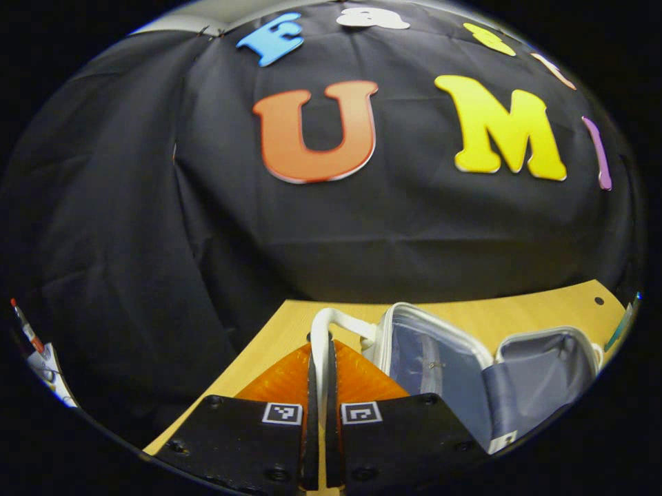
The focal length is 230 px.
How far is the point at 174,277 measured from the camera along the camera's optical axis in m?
0.460

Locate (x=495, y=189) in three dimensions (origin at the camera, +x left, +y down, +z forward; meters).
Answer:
(-0.352, -0.143, 0.360)

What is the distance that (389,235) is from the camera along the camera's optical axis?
450 mm

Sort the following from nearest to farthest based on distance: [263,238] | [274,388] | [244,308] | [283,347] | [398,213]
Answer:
1. [274,388]
2. [283,347]
3. [398,213]
4. [263,238]
5. [244,308]

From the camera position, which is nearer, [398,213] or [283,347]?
[283,347]

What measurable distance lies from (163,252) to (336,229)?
0.439 meters

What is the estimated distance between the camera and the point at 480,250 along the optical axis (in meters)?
0.409

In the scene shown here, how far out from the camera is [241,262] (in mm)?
544

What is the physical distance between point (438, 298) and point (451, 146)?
0.392 m

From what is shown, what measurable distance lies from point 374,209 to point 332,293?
0.246 meters

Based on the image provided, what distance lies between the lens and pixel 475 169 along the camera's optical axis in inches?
14.27

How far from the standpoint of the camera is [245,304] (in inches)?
22.65

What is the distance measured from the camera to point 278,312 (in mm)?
485

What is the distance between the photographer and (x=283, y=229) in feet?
1.609

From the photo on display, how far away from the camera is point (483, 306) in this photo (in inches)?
16.40

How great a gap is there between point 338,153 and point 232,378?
1.722ft

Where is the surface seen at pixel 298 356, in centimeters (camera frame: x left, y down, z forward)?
(1.9, 7.1, 11.2)

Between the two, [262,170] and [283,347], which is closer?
[283,347]

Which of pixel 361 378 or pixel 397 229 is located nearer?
pixel 361 378

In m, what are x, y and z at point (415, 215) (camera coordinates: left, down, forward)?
(-0.174, -0.075, 0.428)

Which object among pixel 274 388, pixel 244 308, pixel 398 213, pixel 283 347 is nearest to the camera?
pixel 274 388

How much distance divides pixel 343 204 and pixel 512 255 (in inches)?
16.72

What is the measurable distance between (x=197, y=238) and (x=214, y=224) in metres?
0.063
